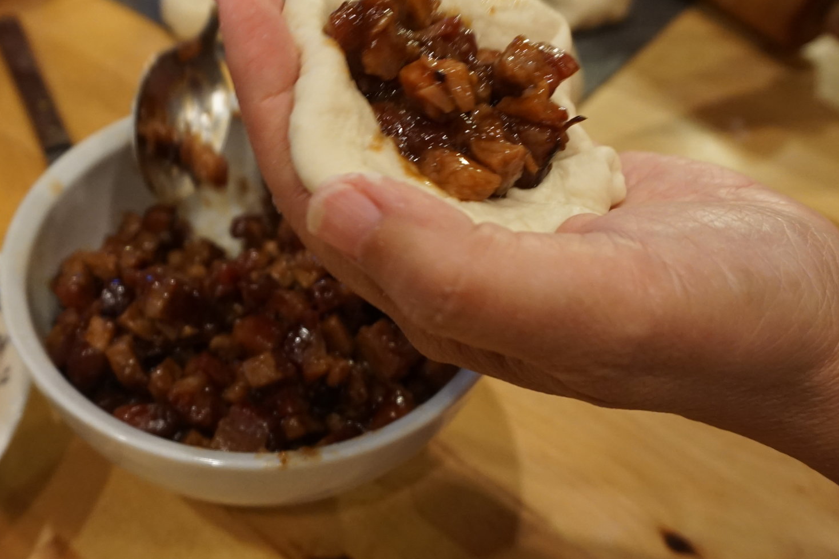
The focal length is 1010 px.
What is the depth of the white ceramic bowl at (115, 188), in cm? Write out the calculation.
Opposite edges: (28, 190), (403, 463)
True span: about 13.8 cm
Span in the image = sqrt((403 - 28)^2 + (463 - 190)^2) = 464 px
Depth = focal length * true span / span in the image = 1010 * 13.8 / 464 = 30.0 cm
